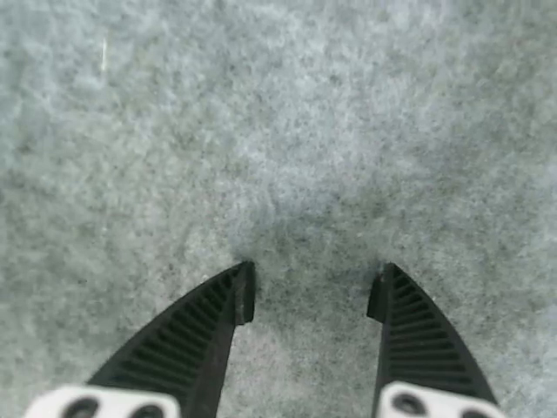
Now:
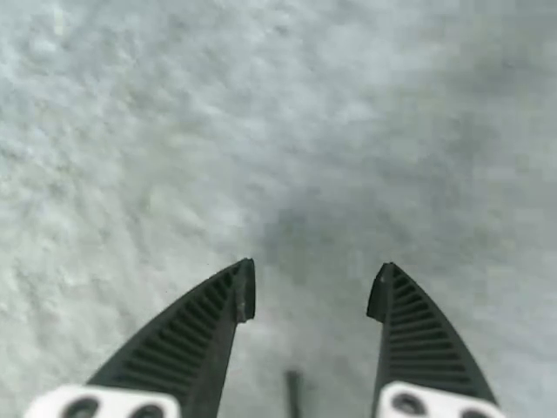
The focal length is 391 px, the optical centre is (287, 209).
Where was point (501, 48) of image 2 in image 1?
out of view
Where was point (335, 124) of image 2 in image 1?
[391, 177]
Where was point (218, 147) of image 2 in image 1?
[264, 194]
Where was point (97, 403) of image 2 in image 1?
on the gripper
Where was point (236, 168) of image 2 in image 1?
[281, 217]
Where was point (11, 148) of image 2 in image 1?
[40, 184]
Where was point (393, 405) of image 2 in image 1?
on the gripper
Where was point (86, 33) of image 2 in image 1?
[134, 67]
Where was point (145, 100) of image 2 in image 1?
[192, 142]
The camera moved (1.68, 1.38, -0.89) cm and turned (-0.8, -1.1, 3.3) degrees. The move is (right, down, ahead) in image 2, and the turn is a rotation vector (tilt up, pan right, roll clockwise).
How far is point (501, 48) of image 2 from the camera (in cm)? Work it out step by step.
Match in image 1: out of view, so can't triangulate
Estimated depth ≈ 12.1 cm
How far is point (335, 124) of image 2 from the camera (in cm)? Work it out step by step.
Match in image 1: (391, 177)
Lens distortion: small
With the camera's turn undone = (391, 177) rotated by (0.8, 1.1, -3.3) degrees = (397, 165)
Parallax in x = 397 - 335 = 62 px
Pixels from centre = 397 - 287 = 110 px
Depth = (focal length * move right - pixels from centre * move ahead) / parallax = (391 * 1.68 - 110 * (-0.89)) / 62 = (656.88 - (-97.9)) / 62 = 754.78 / 62 = 12.2 cm
